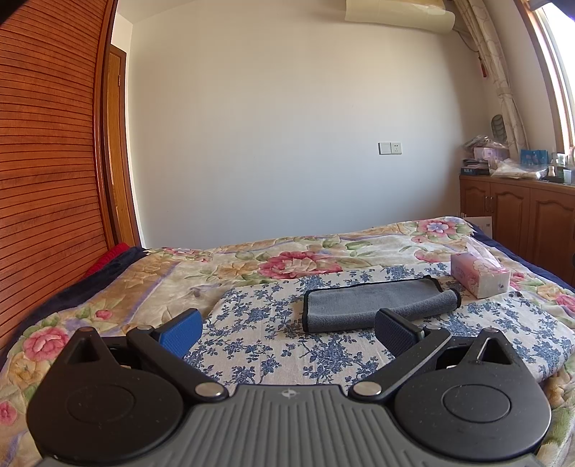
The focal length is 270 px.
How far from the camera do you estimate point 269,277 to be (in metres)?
0.701

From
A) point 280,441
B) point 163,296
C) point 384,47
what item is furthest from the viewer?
point 384,47

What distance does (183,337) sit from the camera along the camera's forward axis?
11.3 cm

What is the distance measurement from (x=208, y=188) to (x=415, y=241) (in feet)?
4.161

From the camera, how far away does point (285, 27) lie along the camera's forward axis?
1310 mm

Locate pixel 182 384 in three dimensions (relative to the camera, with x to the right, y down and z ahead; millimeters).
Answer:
(-29, 36, 60)

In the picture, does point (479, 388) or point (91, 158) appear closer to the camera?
point (479, 388)

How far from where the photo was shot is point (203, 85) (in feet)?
4.687

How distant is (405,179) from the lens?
155.8 cm

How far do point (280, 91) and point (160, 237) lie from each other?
4.106 feet

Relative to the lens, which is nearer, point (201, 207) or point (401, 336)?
point (401, 336)

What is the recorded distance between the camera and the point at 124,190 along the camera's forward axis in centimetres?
149.3

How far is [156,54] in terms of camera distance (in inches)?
52.97

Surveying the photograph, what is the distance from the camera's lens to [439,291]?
0.444 meters

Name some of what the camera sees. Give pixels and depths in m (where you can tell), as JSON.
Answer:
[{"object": "grey towel", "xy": [374, 304]}, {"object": "bed", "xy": [108, 280], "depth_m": 0.614}, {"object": "blue-flowered cloth", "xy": [259, 323], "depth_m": 0.440}]

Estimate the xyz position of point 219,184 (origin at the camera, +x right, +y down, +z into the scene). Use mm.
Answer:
(-445, -403, 1605)

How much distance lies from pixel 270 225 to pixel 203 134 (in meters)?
0.733

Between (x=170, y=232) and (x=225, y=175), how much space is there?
0.547m
